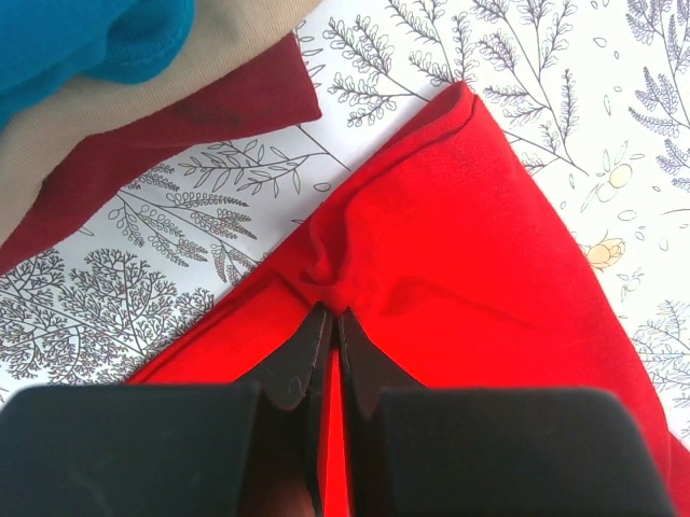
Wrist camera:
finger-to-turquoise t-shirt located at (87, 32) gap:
10.7 cm
